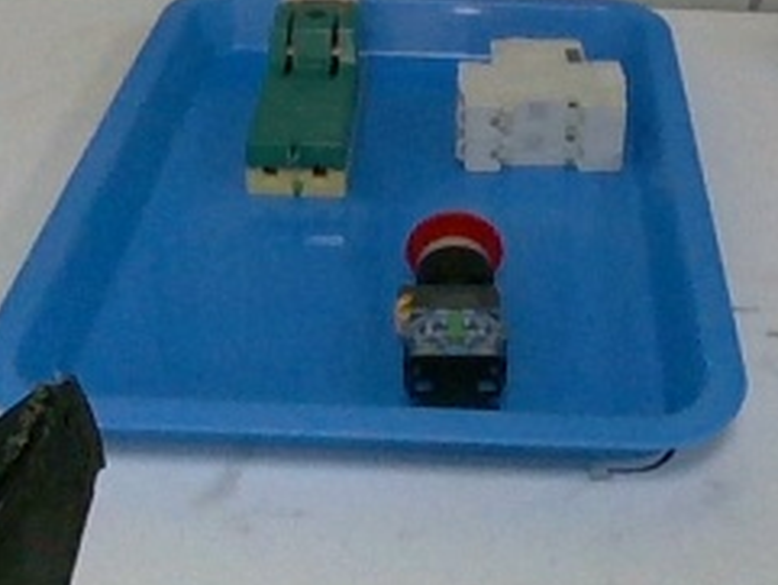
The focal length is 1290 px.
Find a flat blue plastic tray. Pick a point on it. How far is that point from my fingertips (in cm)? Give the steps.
Where the fingertips would meet: pixel (593, 397), depth ≈ 10.2 cm
Flat blue plastic tray: pixel (163, 305), depth ≈ 50.7 cm
Forward = object depth − fingertip depth = 50.7 − 10.2 = 40.5 cm
Right of the fingertips ≈ -13.4 cm
Down from the fingertips ≈ 4.9 cm
Straight-line distance = √(forward² + right² + down²) = √(40.5² + (-13.4)² + 4.9²) = 42.9 cm
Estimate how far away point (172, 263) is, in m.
0.531
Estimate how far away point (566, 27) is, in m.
0.664
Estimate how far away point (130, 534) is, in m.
0.412
